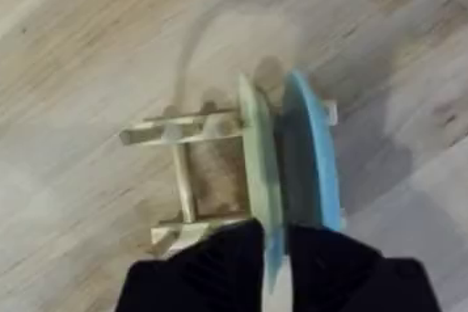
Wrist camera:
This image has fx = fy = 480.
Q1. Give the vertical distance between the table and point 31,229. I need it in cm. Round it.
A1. Point 31,229 is 0 cm above the table.

